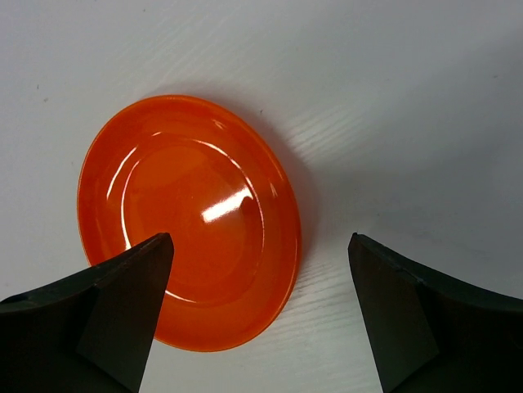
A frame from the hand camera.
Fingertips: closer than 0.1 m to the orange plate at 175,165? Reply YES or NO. YES
